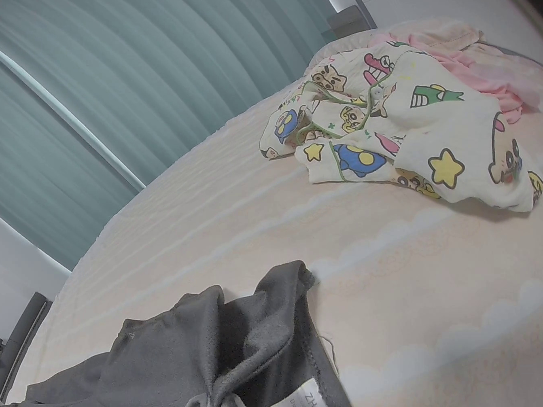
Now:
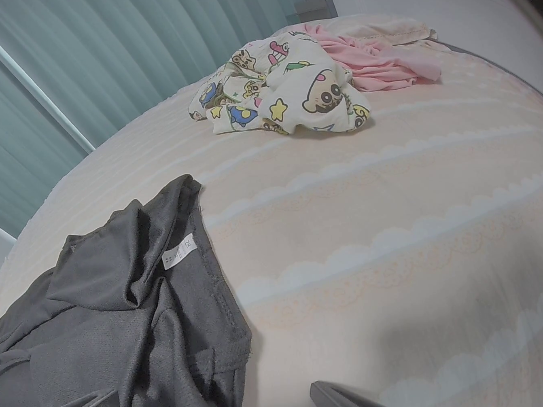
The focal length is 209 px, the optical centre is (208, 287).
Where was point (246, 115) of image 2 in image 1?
[367, 160]
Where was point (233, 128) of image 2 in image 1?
[343, 177]
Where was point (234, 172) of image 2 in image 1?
[384, 273]
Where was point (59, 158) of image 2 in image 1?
[111, 195]
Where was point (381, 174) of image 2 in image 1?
out of view
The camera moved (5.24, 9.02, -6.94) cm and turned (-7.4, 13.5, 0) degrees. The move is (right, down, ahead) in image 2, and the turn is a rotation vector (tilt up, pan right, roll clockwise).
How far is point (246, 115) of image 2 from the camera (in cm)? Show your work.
In image 1: (367, 160)
Lens distortion: too large to triangulate
Depth ~ 21.2 cm
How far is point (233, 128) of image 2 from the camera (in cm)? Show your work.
In image 1: (343, 177)
Lens distortion: too large to triangulate
Depth ~ 23.8 cm
